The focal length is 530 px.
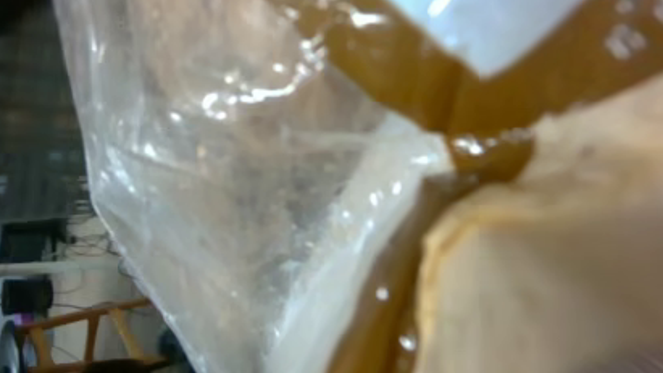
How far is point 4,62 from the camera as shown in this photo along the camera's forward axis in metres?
0.46

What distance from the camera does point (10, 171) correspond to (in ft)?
1.65

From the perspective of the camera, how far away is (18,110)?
487 mm

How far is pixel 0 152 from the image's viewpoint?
489 mm

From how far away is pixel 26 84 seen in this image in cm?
48.3

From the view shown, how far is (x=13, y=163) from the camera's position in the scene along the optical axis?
0.50 metres

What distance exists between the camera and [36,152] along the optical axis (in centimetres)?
51.6
